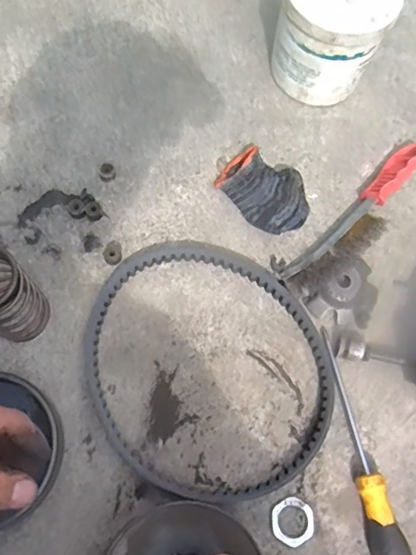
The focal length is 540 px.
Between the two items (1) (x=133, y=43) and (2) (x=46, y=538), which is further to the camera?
(1) (x=133, y=43)

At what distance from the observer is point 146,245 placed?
0.577 metres

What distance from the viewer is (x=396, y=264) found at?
0.585 metres

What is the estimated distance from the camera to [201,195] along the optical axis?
0.597 metres

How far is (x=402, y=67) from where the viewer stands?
664 millimetres

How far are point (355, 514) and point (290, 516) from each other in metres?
0.061

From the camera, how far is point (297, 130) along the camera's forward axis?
2.068ft

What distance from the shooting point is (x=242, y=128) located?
627 millimetres

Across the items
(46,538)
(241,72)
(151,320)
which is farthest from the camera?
(241,72)

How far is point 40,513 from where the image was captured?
19.09 inches

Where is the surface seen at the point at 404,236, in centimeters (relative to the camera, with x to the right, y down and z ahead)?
(21.6, -4.5, 59.2)

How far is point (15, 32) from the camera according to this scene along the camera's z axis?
0.648m

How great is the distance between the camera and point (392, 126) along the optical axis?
2.093 ft

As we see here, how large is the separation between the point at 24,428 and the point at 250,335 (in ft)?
0.792

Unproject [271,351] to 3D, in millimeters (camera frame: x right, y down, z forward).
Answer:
(64, 74, 547)

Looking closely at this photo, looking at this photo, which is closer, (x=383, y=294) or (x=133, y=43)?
(x=383, y=294)

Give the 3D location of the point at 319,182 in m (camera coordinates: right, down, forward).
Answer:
(0.126, -0.107, 0.609)

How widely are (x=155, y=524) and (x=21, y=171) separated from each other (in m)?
0.384

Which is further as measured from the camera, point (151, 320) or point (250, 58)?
point (250, 58)

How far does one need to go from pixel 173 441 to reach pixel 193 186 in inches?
10.71

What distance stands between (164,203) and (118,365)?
0.183 meters

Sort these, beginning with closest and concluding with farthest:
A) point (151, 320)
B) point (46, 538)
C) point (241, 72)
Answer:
point (46, 538) < point (151, 320) < point (241, 72)

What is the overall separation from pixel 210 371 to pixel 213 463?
0.086 metres
